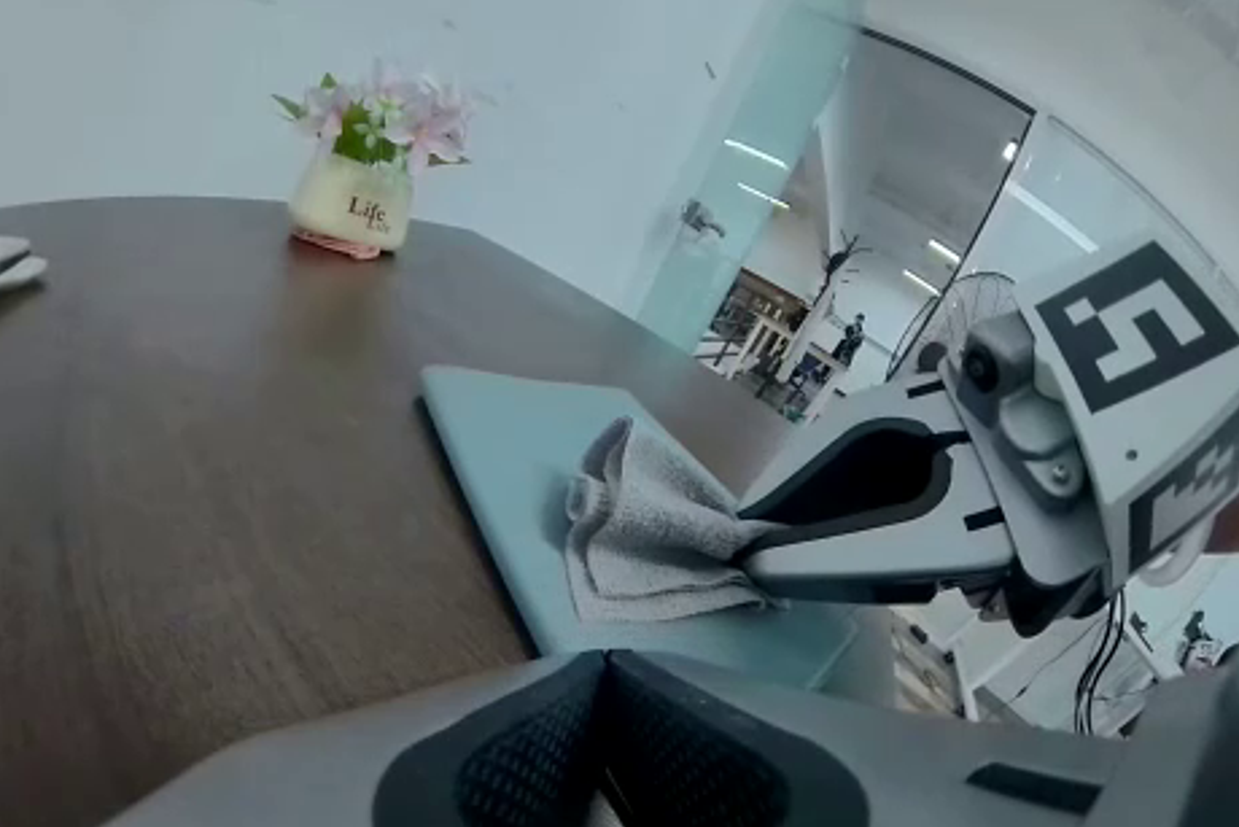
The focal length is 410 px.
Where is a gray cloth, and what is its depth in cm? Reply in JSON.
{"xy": [658, 529], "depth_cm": 14.2}
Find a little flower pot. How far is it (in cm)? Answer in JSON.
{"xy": [346, 203], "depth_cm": 31.9}
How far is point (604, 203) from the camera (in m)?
0.993
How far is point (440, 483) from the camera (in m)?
0.171
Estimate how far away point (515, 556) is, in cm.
14.0
